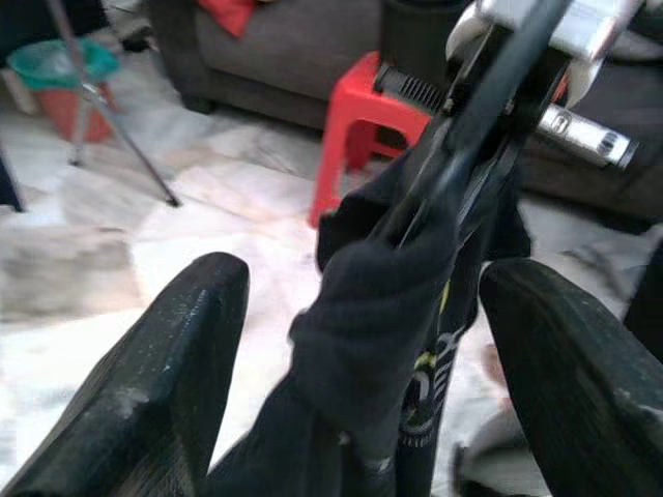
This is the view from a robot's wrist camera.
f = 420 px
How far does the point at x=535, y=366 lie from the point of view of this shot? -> Approximately 3.0 inches.
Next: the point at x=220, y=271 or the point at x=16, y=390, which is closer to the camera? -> The point at x=220, y=271 is closest.
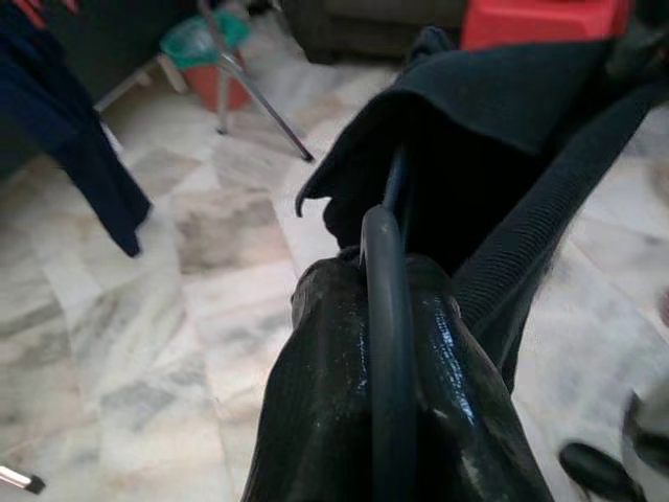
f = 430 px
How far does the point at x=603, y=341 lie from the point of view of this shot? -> Approximately 33.8 inches.
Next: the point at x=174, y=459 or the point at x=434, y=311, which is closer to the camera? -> The point at x=434, y=311 is closest.
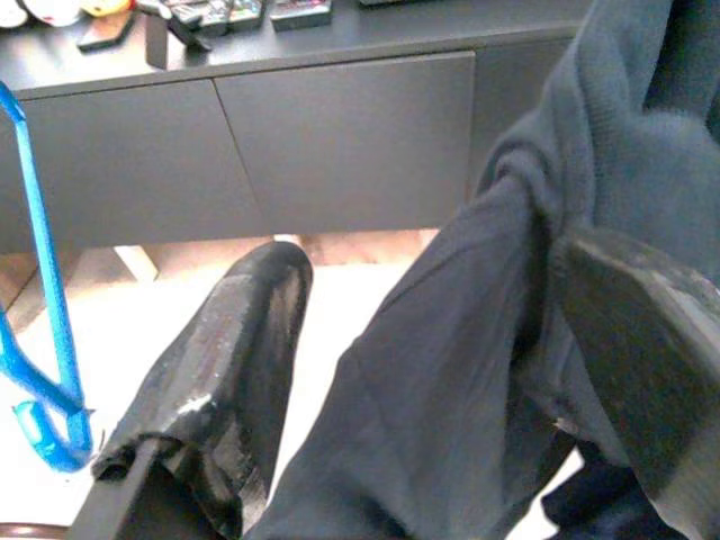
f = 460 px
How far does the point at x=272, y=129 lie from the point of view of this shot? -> Approximately 28.3 inches.
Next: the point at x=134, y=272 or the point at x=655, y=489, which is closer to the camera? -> The point at x=655, y=489 is closest.
